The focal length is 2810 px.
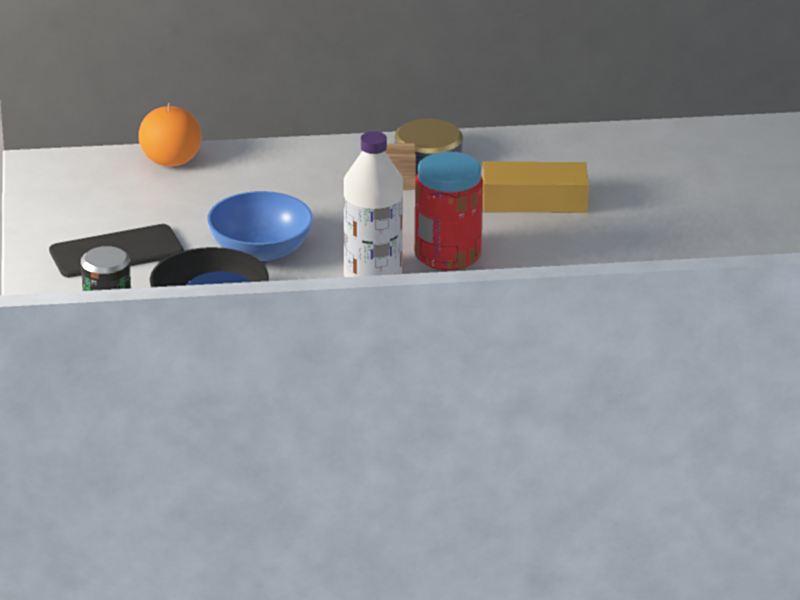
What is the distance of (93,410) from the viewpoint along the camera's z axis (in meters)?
2.72

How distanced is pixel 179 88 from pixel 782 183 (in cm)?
86.4

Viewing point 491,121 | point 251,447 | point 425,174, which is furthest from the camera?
point 491,121

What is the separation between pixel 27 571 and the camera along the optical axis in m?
2.81

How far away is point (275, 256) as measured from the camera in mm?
3271

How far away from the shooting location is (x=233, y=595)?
285.9 centimetres

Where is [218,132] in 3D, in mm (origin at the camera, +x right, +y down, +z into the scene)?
(-250, -231, 3867)

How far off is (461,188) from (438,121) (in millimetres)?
311

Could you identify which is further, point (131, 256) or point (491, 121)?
point (491, 121)

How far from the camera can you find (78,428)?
272.9 cm

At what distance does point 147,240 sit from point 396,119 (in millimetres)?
665

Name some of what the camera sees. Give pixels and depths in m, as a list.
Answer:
- block (535, 187): 3.380 m
- jar (448, 211): 3.234 m

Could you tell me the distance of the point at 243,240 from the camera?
10.925 feet

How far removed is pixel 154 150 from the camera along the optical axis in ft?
11.32

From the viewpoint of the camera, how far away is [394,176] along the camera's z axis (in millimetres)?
3191

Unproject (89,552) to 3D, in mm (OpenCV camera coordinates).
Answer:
(-311, 253, 2810)

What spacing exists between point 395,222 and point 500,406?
0.49 m

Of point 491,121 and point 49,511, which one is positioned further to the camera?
point 491,121
